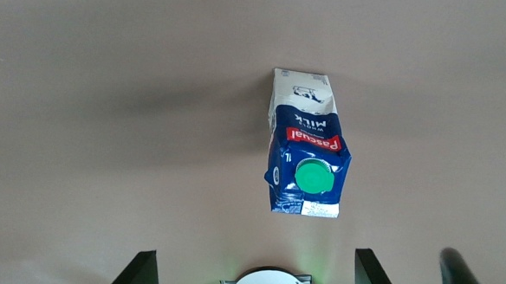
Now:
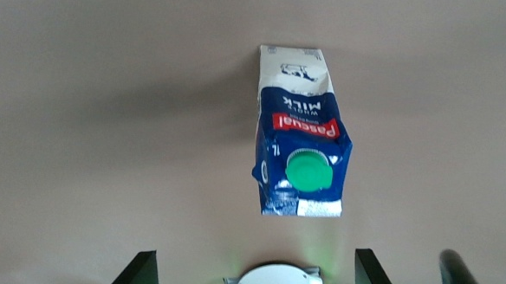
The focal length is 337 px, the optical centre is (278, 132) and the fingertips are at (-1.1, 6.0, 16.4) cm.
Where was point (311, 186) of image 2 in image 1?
[315, 189]
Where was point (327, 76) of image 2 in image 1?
[332, 99]
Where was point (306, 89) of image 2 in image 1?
[314, 109]
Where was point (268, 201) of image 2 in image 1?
[278, 200]
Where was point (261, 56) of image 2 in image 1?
[275, 78]
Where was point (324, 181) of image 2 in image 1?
[326, 185]
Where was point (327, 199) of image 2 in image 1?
[328, 202]
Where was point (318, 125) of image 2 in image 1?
[323, 139]
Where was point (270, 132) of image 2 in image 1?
[284, 142]
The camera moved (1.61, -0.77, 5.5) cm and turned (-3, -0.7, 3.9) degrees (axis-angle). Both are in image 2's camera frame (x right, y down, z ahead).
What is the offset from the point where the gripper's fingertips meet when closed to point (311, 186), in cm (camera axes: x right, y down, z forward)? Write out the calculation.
Match in image 1: (315, 189)
Lens distortion: small
With the camera's turn undone = (315, 189) rotated by (3, 0.7, -3.9) degrees = (322, 168)
Parallax in y = 168 − 186 = -18 px
Pixels from centre = 168 − 132 = 36 px
Depth = (focal length × move down − pixels from centre × move ahead) / parallax = (337 × (-0.77) − 36 × 5.5) / (-18) = (-259.49 − 198) / (-18) = -457.49 / (-18) = 25.4 cm
Right of the camera = (x − centre x) × depth / focal length = (311 − 278) × 25.4 / 337 = 2.5 cm
Down from the camera = (y − centre y) × depth / focal length = (186 − 132) × 25.4 / 337 = 4.1 cm
From the fingertips = (right, down, depth) − fingertips = (2.5, 4.1, 25.4) − (-1.1, 6.0, 16.4) = (3.6, -1.9, 9.0) cm
Between the fingers? no
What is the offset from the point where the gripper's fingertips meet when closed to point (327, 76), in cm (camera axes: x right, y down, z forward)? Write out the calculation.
Match in image 1: (332, 99)
Lens distortion: small
With the camera's turn undone = (332, 99) rotated by (3, 0.7, -3.9) degrees = (334, 77)
Parallax in x = 334 − 327 = 7 px, too small to triangulate
Depth ≈ 35.4 cm
Right of the camera = (x − centre x) × depth / focal length = (327 − 278) × 35.4 / 337 = 5.1 cm
Down from the camera = (y − centre y) × depth / focal length = (76 − 132) × 35.4 / 337 = -5.9 cm
From the fingertips = (right, down, depth) − fingertips = (5.1, -5.9, 35.4) − (-1.1, 6.0, 16.4) = (6.2, -11.9, 19.0) cm
Between the fingers? no
